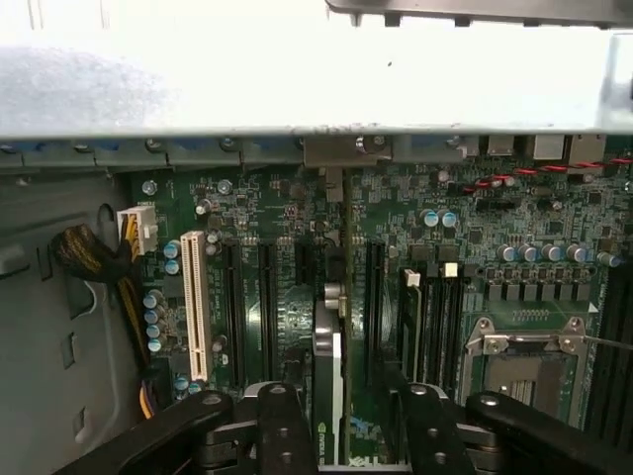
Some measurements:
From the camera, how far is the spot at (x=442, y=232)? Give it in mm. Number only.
222
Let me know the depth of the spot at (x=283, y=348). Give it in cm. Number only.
23.6
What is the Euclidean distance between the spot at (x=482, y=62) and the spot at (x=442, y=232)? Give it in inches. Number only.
6.5
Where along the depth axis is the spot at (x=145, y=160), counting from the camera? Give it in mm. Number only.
107
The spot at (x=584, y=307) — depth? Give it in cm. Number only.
23.3
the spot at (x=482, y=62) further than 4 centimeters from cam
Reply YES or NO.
YES
